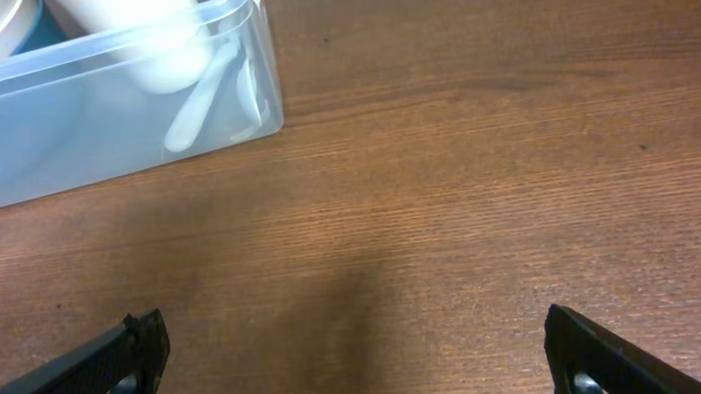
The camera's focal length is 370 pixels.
(1) Depth comparison between the white spoon located at (201, 97) and the spot at pixel (473, 332): which is farther?
Solution: Probably the white spoon located at (201, 97).
(2) distance camera the spot at pixel (158, 355)
Solution: About 9.1 cm from the camera.
(3) depth from camera for the spot at pixel (606, 241)
Solution: 18.6 cm.
(4) Does the spot at pixel (545, 88) fall at a range of less than 15 cm from the camera? Reply YES or NO.
Solution: NO
(5) Does the gap between the lens and the spot at pixel (403, 165) exceed 38 cm? Reply YES or NO.
Solution: NO
(6) how far away is the spot at pixel (629, 128) from the camera in this shot
Solution: It's 21.6 cm away.
(7) Find the distance between the spot at pixel (606, 241) and the white spoon located at (201, 97).
Solution: About 22.3 cm.
(8) Estimate how far from the lens the spot at pixel (17, 282) is.
Solution: Estimated at 21.7 cm.
